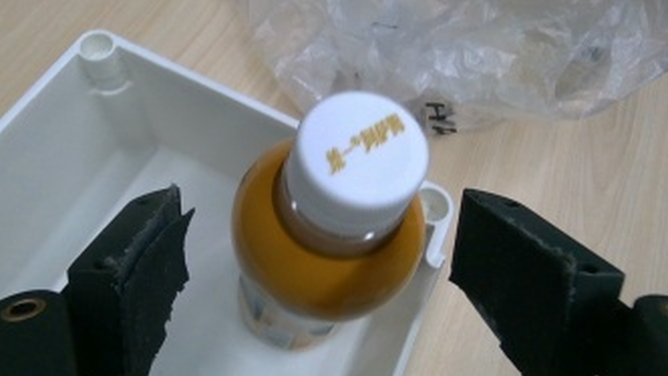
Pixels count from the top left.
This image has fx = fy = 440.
The real-world width of the white cap is close to 1.1 inches.
The plastic bag is at a depth of 9.0 inches.
From the lens, the bottle is about 3.8 inches away.
